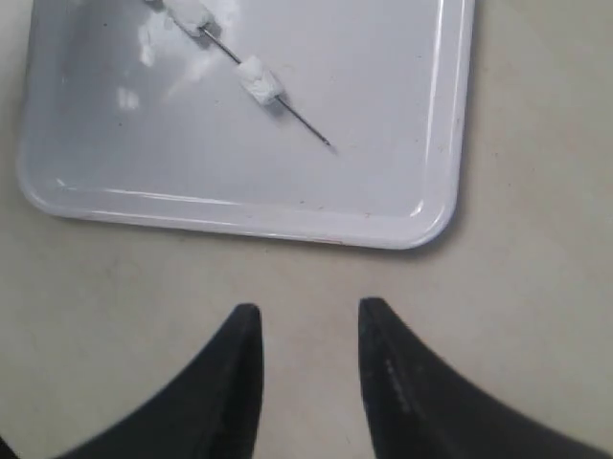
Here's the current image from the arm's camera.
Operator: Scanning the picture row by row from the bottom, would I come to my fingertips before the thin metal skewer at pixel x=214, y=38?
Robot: Yes.
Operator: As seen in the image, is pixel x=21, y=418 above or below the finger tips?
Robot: Pixel x=21, y=418 appears below the finger tips in the image.
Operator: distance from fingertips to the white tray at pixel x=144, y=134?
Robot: I estimate 21 cm.
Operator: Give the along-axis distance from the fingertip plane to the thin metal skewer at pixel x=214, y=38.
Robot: The thin metal skewer at pixel x=214, y=38: 20 cm.
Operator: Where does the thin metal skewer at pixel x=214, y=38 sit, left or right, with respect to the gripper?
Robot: Looks like left.
